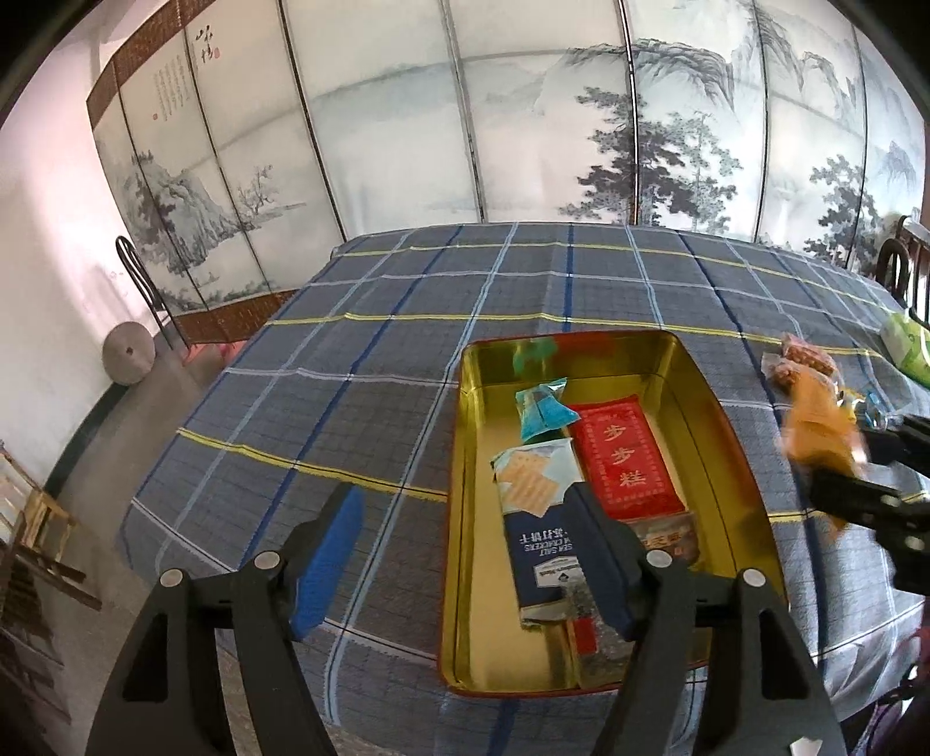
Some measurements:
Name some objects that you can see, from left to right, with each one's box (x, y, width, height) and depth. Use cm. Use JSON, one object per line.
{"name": "gold metal tray", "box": [439, 330, 346, 366], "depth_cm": 16.0}
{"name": "blue cracker packet", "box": [492, 438, 92, 188], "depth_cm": 21.8}
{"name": "blue cracker packet", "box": [516, 377, 64, 67], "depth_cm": 25.1}
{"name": "clear plastic snack packet", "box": [564, 580, 71, 110], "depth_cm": 12.5}
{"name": "red snack packet", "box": [568, 395, 117, 125], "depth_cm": 22.3}
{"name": "brown wrapped snack", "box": [626, 512, 73, 53], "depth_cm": 16.5}

